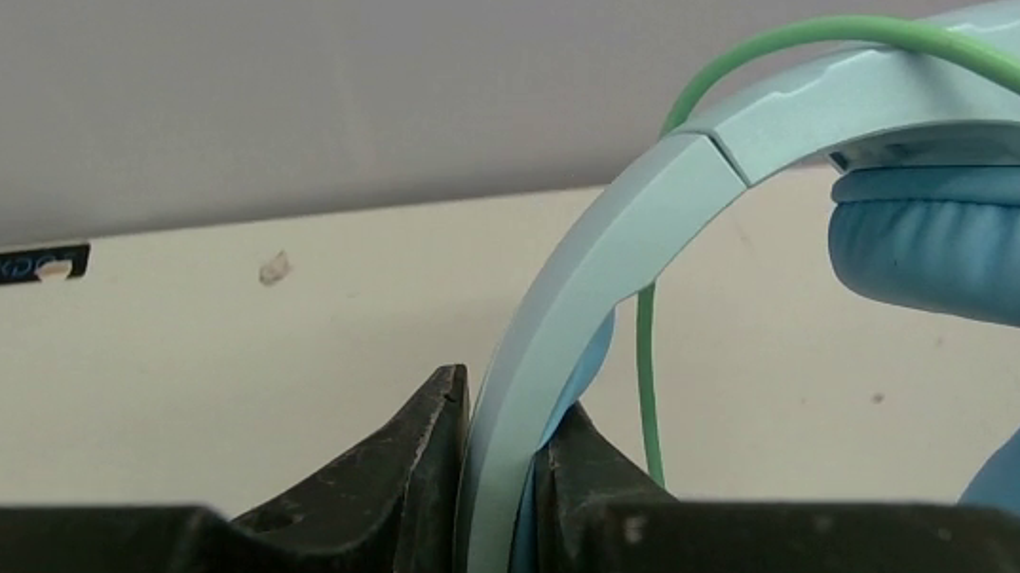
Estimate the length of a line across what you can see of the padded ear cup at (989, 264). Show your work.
Physical span ≈ 2.3 cm
Opposite edges: (989, 320), (991, 167)
Apparent span = sqrt((991 - 989)^2 + (320 - 167)^2) = 153 px
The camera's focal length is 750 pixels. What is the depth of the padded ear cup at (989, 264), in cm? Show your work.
Depth = focal length * physical span / apparent span = 750 * 2.3 / 153 = 11.3 cm
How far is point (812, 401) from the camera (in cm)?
53.8
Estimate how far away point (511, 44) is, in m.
0.510
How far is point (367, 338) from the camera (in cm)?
56.5
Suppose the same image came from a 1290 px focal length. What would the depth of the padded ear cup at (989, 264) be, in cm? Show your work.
Depth = focal length * physical span / apparent span = 1290 * 2.3 / 153 = 19.4 cm
